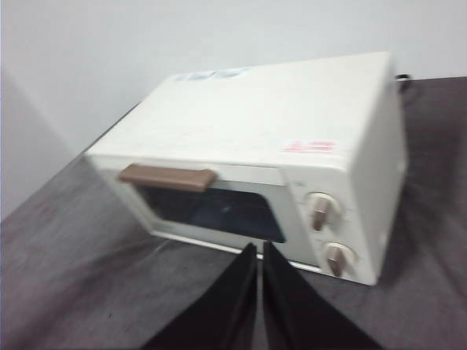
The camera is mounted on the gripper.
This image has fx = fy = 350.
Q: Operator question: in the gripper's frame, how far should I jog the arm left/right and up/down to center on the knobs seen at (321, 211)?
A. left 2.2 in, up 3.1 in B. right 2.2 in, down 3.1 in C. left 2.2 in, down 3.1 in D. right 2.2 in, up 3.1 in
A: B.
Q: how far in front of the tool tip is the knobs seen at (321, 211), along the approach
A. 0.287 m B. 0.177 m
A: B.
